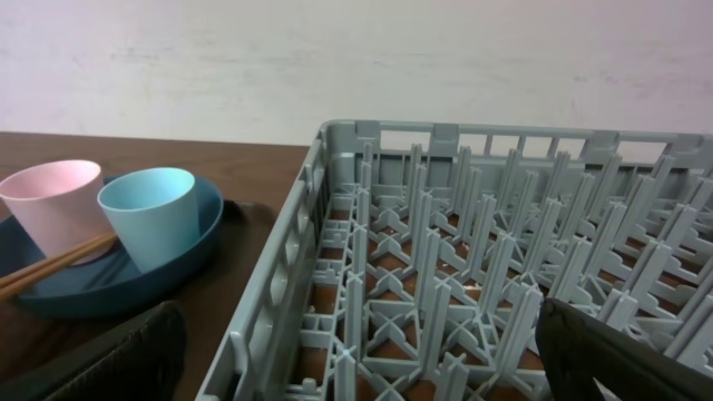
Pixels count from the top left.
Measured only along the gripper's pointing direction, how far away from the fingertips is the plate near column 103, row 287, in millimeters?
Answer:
roughly 143 millimeters
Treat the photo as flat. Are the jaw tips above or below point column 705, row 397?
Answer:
above
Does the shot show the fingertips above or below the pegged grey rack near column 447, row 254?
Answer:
below
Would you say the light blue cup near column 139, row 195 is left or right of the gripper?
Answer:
left
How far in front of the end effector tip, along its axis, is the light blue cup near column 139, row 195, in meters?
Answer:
roughly 0.229 meters
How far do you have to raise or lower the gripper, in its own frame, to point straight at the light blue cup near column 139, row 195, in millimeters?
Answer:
63 millimeters down
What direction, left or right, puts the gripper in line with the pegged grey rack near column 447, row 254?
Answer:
right
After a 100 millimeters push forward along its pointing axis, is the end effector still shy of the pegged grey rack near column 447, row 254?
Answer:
yes
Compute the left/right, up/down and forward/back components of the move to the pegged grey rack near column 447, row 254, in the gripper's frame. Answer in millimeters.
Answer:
92 millimeters right / 129 millimeters down / 235 millimeters forward
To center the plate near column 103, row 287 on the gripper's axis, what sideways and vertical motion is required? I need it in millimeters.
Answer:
188 millimeters left / 101 millimeters down
